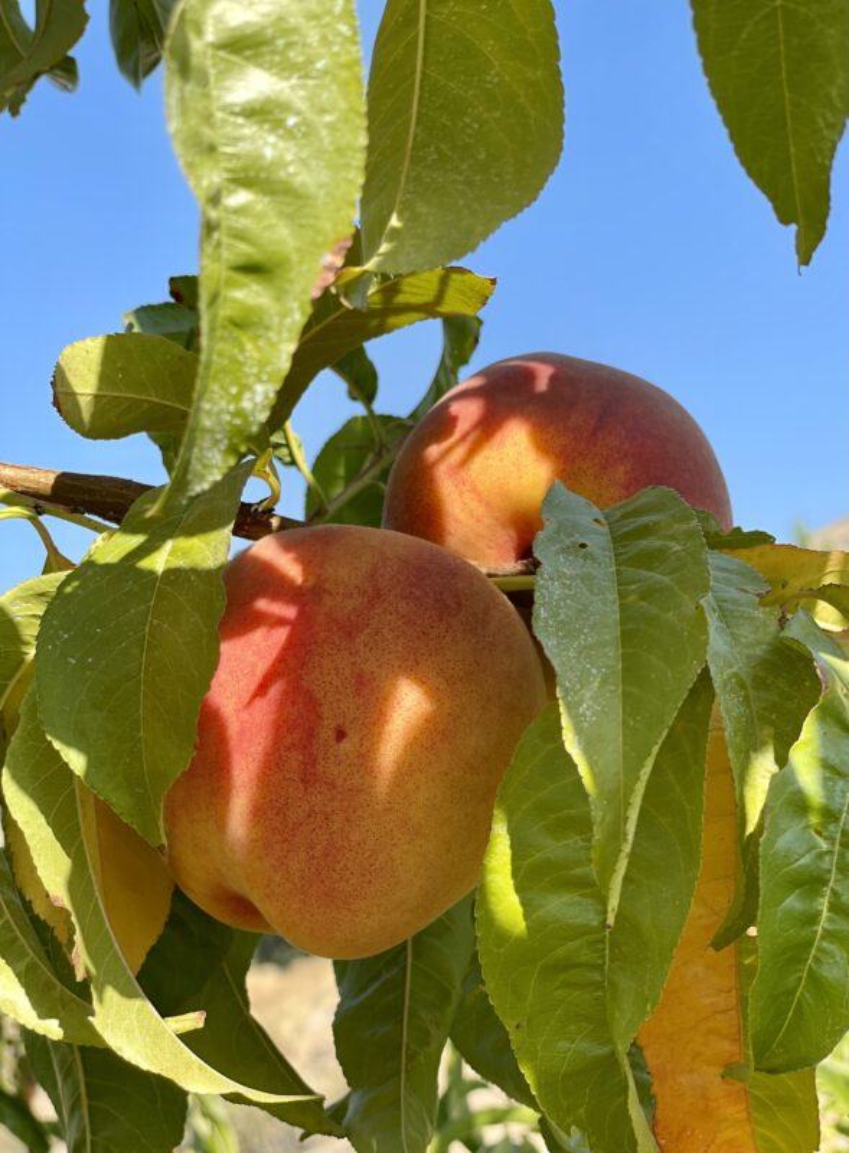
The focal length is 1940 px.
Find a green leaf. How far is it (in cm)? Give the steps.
Pixel: (620, 646)
Edge pixels: (611, 918), (624, 503)
Size in the image = √((624 - 611)² + (918 - 503)²) = 415 px
True size ≈ 6.9 cm
Distance = focal length · true size / size in the image = 1940 · 6.9 / 415 = 32.3 cm
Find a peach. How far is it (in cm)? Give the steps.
Pixel: (348, 738)
Edge pixels: (287, 937), (417, 539)
Size in the image = √((417 - 287)² + (937 - 539)²) = 419 px
True size ≈ 8.3 cm
Distance = focal length · true size / size in the image = 1940 · 8.3 / 419 = 38.4 cm
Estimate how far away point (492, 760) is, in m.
0.39
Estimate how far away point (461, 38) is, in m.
0.33
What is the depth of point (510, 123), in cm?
33.0
